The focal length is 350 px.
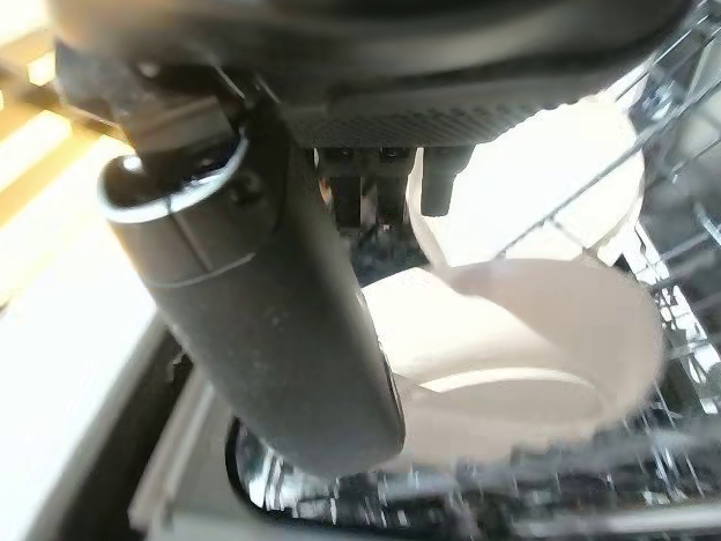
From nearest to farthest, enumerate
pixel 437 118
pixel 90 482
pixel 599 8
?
1. pixel 599 8
2. pixel 437 118
3. pixel 90 482

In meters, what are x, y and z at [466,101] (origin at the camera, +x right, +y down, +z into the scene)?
(0.017, -0.027, 0.056)

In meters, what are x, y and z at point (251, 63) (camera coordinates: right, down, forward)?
(-0.014, -0.027, 0.046)

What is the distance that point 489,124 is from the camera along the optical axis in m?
0.07

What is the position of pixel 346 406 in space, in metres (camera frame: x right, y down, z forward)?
(-0.004, 0.033, 0.084)

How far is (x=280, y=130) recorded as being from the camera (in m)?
0.06

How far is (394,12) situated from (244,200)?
3.0cm

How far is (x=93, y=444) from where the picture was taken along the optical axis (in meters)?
0.13

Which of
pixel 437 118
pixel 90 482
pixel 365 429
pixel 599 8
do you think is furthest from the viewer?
pixel 90 482

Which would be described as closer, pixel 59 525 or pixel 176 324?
pixel 176 324

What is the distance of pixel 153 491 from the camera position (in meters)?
0.14

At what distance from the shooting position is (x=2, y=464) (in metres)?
0.11

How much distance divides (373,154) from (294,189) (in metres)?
0.07

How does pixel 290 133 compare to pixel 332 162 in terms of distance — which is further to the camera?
pixel 332 162

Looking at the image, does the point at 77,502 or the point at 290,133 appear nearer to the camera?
the point at 290,133

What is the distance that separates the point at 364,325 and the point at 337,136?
4.1 centimetres

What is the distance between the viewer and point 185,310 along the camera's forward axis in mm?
59

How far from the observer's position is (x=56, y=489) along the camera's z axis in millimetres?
121

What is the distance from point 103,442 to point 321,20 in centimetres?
16.8

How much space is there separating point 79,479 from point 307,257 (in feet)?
0.46

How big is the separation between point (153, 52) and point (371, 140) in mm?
41

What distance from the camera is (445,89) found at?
0.172ft

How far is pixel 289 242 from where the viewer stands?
0.191ft
